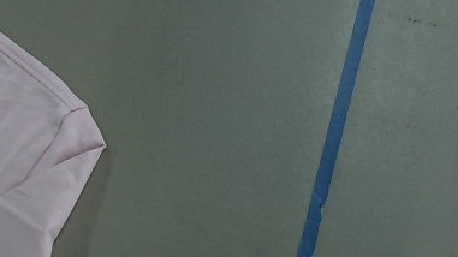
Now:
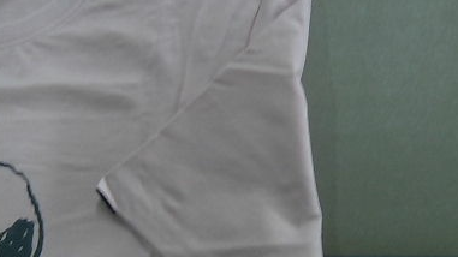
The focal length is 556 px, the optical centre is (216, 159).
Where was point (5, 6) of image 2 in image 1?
out of view
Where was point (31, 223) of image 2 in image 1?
out of view
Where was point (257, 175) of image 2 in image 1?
out of view
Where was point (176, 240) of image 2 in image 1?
out of view
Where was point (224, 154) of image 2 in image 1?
out of view
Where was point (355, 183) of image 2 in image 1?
out of view
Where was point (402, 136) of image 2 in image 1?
out of view
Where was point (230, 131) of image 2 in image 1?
out of view
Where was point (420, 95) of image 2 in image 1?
out of view
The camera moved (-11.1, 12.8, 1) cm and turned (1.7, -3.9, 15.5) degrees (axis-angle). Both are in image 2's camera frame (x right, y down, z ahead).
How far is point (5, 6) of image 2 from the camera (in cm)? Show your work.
In image 1: out of view, so can't triangulate
Estimated depth ≈ 40.4 cm
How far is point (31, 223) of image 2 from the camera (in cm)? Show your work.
In image 1: out of view, so can't triangulate
Estimated depth ≈ 35.0 cm
